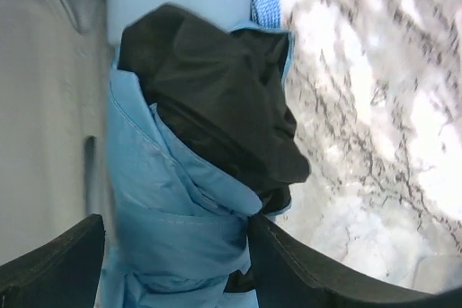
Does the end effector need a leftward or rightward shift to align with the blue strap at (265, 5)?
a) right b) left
a

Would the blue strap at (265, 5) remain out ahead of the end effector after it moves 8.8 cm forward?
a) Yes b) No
b

